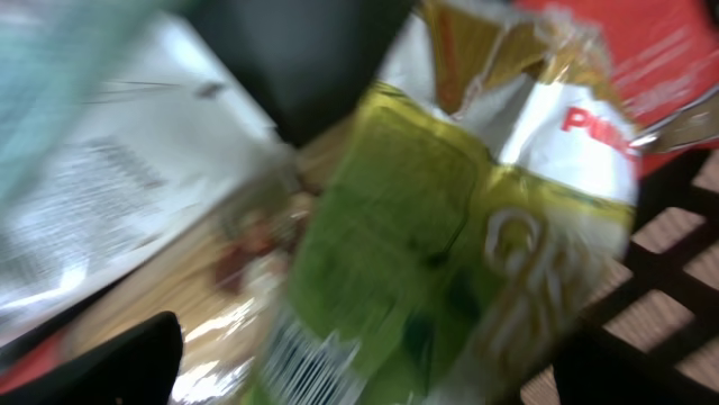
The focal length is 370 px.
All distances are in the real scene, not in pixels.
Query: Say how far the spot at pixel x=78, y=183 is from the spot at pixel x=648, y=260. Reply in plain English.
Result: Best guess: 19.1 cm.
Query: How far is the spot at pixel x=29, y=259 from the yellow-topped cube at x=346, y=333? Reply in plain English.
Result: The camera can't see the yellow-topped cube from here.
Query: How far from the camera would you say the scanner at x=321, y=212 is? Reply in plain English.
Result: I can't spot any scanner.
Query: Is there a blurry green packet in view? Reply YES or NO.
Result: YES.
Query: Depth reading at the spot at pixel x=375, y=323? Reply in plain English.
Result: Its depth is about 8.7 cm.
